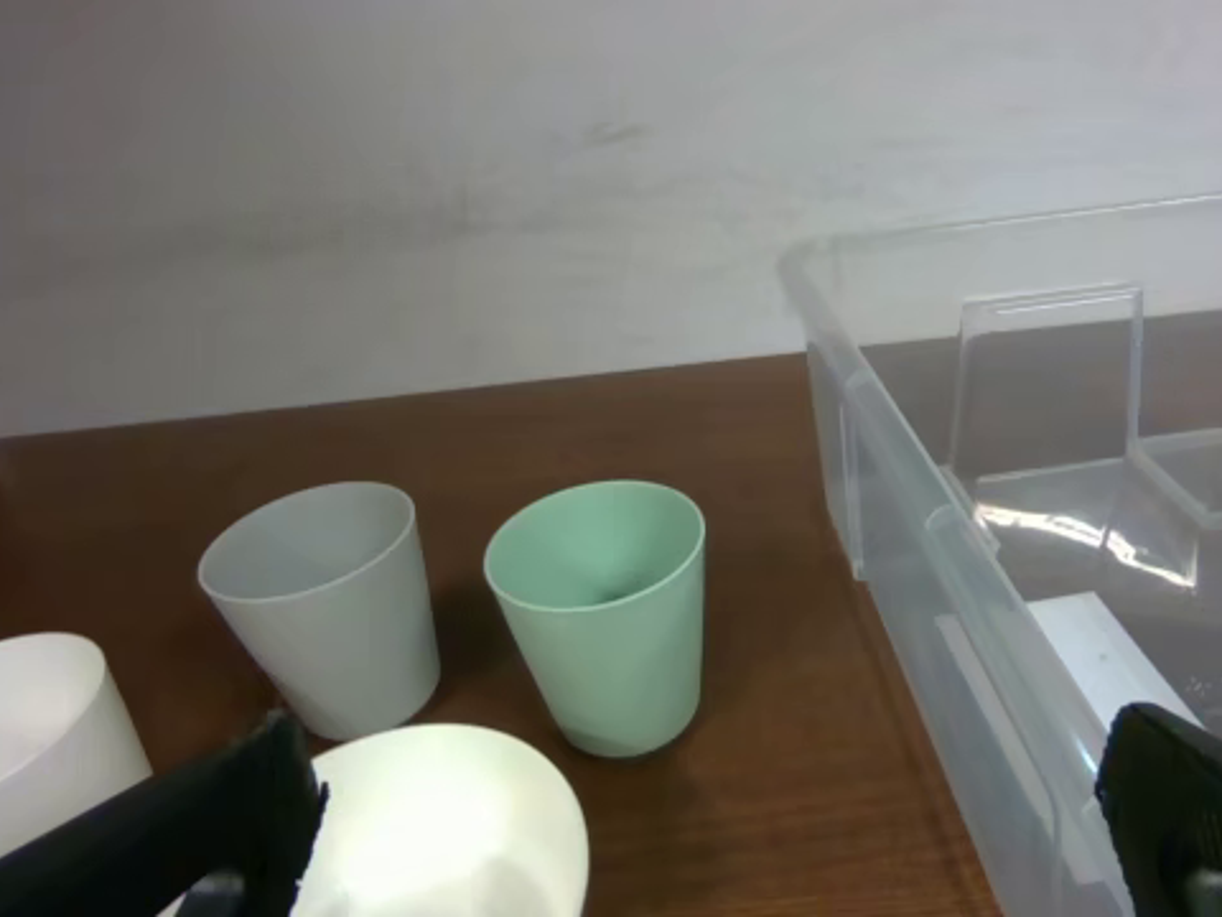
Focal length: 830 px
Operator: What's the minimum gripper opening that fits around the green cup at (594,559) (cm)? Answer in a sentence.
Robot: The physical width of the green cup at (594,559) comes out to 6.6 cm.
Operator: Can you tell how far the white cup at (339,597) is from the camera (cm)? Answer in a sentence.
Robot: The camera sees the white cup at (339,597) at a depth of 28.7 cm.
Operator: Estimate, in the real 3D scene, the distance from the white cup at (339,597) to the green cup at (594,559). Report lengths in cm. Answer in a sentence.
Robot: The segment joining the white cup at (339,597) and the green cup at (594,559) has a length of 9.6 cm.
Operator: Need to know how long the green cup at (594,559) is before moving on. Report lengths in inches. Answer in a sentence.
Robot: At its longest, the green cup at (594,559) measures roughly 3.9 in.
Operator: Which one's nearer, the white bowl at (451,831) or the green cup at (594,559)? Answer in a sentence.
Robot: In the comparison between the white bowl at (451,831) and the green cup at (594,559), the closer to the camera is the white bowl.
